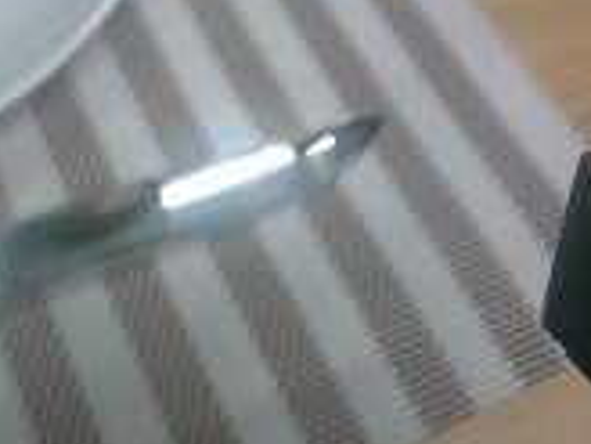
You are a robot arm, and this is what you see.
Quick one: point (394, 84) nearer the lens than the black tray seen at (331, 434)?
Not found.
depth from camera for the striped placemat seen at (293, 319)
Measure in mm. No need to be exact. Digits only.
159
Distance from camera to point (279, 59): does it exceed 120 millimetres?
Yep.
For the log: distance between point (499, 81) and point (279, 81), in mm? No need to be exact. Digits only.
54
